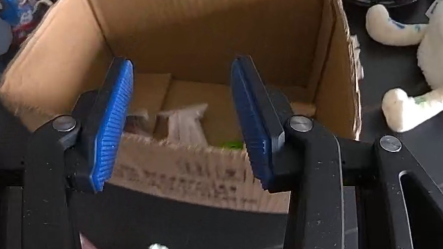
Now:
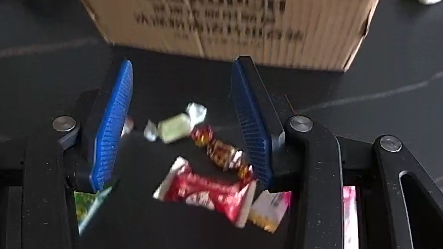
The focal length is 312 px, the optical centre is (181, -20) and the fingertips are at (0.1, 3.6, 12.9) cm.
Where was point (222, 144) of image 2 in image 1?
out of view
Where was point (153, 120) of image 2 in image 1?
out of view
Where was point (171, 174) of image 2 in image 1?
out of view
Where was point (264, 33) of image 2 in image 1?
[219, 197]
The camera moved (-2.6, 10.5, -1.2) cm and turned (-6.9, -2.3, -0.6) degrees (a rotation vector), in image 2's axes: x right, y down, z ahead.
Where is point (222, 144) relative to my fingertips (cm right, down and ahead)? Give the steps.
Match in image 1: out of view, so can't triangulate
Estimated depth ~ 20.0 cm
Right of the camera ~ 2.9 cm
Down from the camera ~ 11.7 cm
From the fingertips = (right, down, depth) - fingertips = (2.9, 11.7, 20.0) - (0.1, 3.6, 12.9) = (2.8, 8.1, 7.1) cm
Between the fingers? no
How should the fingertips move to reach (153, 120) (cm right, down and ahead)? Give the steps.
Match in image 1: out of view, so can't triangulate
Estimated depth ~ 24.3 cm
Right of the camera ~ -2.4 cm
Down from the camera ~ 11.8 cm
From the fingertips = (right, down, depth) - fingertips = (-2.4, 11.8, 24.3) - (0.1, 3.6, 12.9) = (-2.5, 8.2, 11.4) cm
Between the fingers? no
